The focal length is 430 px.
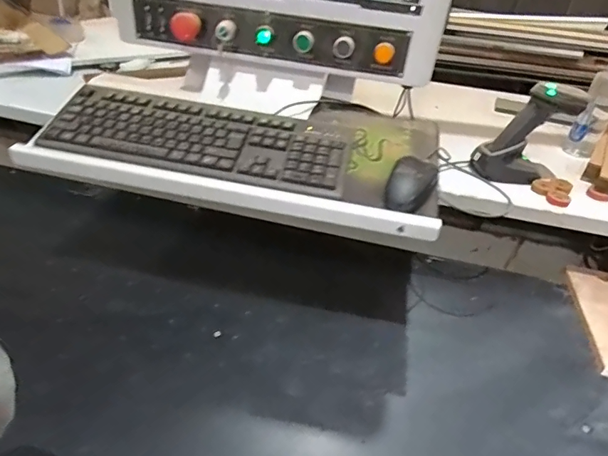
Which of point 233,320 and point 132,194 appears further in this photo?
point 132,194

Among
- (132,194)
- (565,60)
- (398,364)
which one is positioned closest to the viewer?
(398,364)

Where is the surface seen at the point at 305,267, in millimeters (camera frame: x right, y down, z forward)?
(3, 63, 693)

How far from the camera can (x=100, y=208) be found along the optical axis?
2.789ft

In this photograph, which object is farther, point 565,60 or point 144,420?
point 565,60

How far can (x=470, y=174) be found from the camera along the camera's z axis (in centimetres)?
79.5

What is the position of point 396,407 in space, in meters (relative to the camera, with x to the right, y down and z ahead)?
(0.115, 0.224, 0.542)

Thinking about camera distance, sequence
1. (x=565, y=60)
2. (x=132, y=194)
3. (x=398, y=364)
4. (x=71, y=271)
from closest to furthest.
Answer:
(x=398, y=364) < (x=71, y=271) < (x=132, y=194) < (x=565, y=60)

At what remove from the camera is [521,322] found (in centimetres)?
67.6

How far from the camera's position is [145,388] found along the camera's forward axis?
1.733 feet

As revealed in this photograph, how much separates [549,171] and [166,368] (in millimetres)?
748

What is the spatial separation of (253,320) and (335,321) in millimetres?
122

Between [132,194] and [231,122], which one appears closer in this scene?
[231,122]

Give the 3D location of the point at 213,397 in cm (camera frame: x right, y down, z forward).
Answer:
(-11.0, 20.7, 53.0)

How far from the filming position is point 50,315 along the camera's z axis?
0.602 meters

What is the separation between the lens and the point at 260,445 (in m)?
0.485

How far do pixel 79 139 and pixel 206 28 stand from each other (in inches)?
11.03

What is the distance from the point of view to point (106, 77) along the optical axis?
0.652 metres

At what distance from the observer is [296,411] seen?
525mm

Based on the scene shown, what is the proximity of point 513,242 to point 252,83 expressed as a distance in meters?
0.735

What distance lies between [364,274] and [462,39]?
5.071 ft

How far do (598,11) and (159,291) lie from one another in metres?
2.193

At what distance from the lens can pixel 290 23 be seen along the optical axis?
2.188 ft
